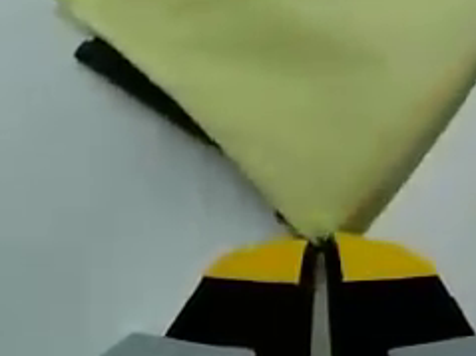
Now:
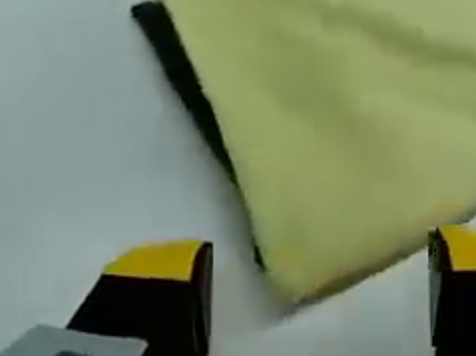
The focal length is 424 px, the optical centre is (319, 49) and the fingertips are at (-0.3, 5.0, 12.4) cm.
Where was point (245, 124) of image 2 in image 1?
[214, 96]
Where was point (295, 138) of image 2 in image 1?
[266, 85]
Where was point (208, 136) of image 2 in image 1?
[186, 127]
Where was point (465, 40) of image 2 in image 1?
out of view
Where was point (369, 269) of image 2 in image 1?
[396, 178]
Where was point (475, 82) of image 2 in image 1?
out of view
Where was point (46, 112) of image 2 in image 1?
[41, 185]
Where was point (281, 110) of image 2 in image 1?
[242, 67]
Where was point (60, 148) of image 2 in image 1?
[65, 209]
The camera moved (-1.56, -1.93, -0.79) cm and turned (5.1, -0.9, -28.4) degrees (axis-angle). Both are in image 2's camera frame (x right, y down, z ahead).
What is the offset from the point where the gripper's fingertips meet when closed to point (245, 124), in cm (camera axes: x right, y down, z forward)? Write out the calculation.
In image 1: (214, 96)
Lens distortion: small
Without the rotation = (214, 96) rotated by (-5.1, 0.9, 28.4) degrees = (201, 78)
Shift in y = 78 - 124 = -46 px
Pixels from centre = 78 - 49 = 29 px
Depth = (focal length * move down - pixels from centre * move ahead) / shift = (424 * (-1.93) - 29 * (-0.79)) / (-46) = (-818.32 - (-22.91)) / (-46) = -795.41 / (-46) = 17.3 cm
Right of the camera = (x - centre x) * depth / focal length = (245 - 319) * 17.3 / 424 = -3.0 cm
Down from the camera = (y - centre y) * depth / focal length = (124 - 49) * 17.3 / 424 = 3.1 cm
Offset = (right, down, depth) - fingertips = (-3.0, 3.1, 17.3) - (-0.3, 5.0, 12.4) = (-2.7, -1.9, 4.9) cm
Between the fingers? no
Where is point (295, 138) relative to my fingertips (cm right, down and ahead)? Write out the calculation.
In image 1: (266, 85)
Lens distortion: small
Without the rotation = (266, 85) rotated by (-5.1, 0.9, 28.4) degrees = (252, 93)
Shift in y = 93 - 138 = -45 px
Pixels from centre = 93 - 49 = 44 px
Depth = (focal length * move down - pixels from centre * move ahead) / shift = (424 * (-1.93) - 44 * (-0.79)) / (-45) = (-818.32 - (-34.76)) / (-45) = -783.56 / (-45) = 17.4 cm
Right of the camera = (x - centre x) * depth / focal length = (295 - 319) * 17.4 / 424 = -1.0 cm
Down from the camera = (y - centre y) * depth / focal length = (138 - 49) * 17.4 / 424 = 3.7 cm
Offset = (right, down, depth) - fingertips = (-1.0, 3.7, 17.4) - (-0.3, 5.0, 12.4) = (-0.7, -1.3, 5.0) cm
Between the fingers? no
